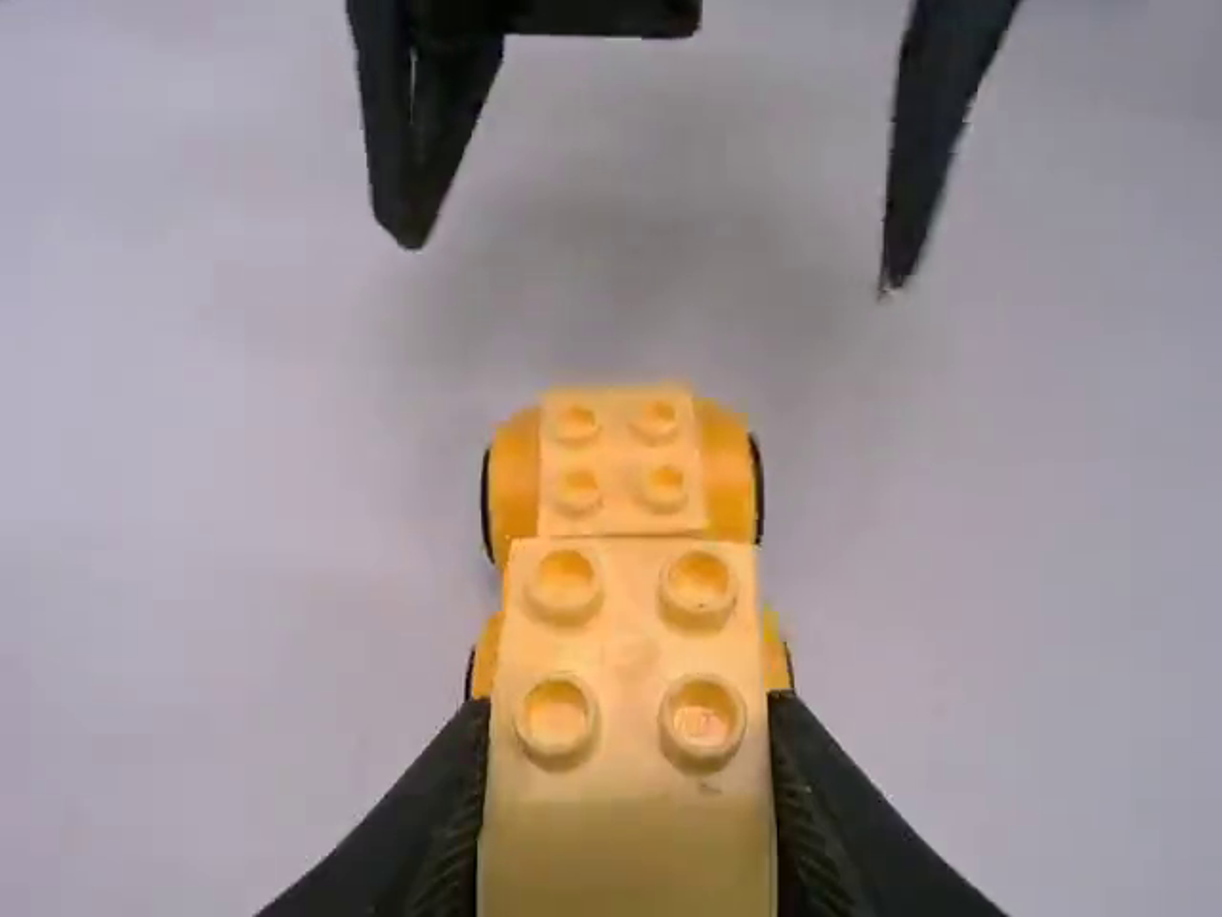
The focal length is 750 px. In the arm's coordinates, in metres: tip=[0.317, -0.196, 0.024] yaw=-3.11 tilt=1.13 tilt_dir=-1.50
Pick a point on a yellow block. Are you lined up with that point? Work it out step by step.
Yellow block: at (625, 812)
Where the gripper would land, going straight down: (631, 736)
Gap right in the picture ≈ 0.001 m
Gap up in the picture ≈ -0.012 m
Picture right, in the arm's axes = (cos(yaw), sin(yaw)) = (cos(-3.11), sin(-3.11)) = (-1.000, -0.032)
Picture up, in the arm's axes = (-sin(yaw), cos(yaw)) = (0.032, -1.000)
Move = gap right · picture right + gap up · picture up = 0.001 · (-1.000, -0.032) + (-0.012) · (0.032, -1.000) = (-0.001, 0.012) m
Target = tip + move = (0.317, -0.196) + (-0.001, 0.012) = (0.316, -0.184) m
Length of the move = √((-0.001)² + 0.012²) = 0.012 m
Lined up (within 0.02 m)? 0.012 < 0.02, so yes
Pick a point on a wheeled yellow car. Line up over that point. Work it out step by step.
Wheeled yellow car: at (728, 469)
Where the gripper would land, going straight down: (631, 736)
Gap right in the picture ≈ 0.017 m
Gap up in the picture ≈ 0.049 m
Picture right, in the arm's axes = (cos(yaw), sin(yaw)) = (cos(-3.11), sin(-3.11)) = (-1.000, -0.032)
Picture up, in the arm's axes = (-sin(yaw), cos(yaw)) = (0.032, -1.000)
Move = gap right · picture right + gap up · picture up = 0.017 · (-1.000, -0.032) + 0.049 · (0.032, -1.000) = (-0.015, -0.050) m
Target = tip + move = (0.317, -0.196) + (-0.015, -0.050) = (0.302, -0.246) m
Length of the move = √((-0.015)² + (-0.050)²) = 0.052 m
Lined up before the move (within 0.02 m)? 0.052 ≥ 0.02, so no
